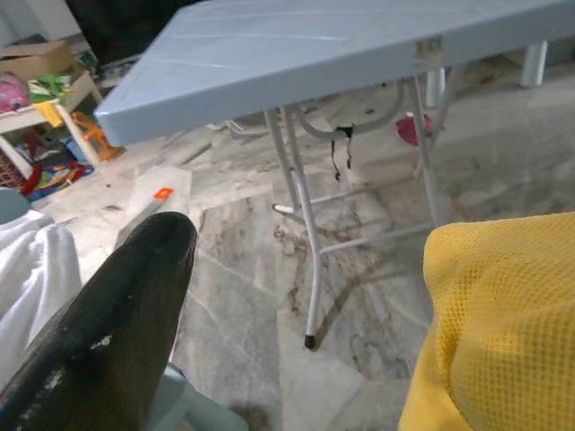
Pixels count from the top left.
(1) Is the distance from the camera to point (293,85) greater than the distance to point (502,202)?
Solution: No
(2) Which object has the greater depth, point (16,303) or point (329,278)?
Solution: Point (329,278)
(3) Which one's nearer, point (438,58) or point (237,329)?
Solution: Point (438,58)
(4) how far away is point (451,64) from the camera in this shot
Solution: 16.1 inches
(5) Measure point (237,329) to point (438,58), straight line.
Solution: 31.6 inches
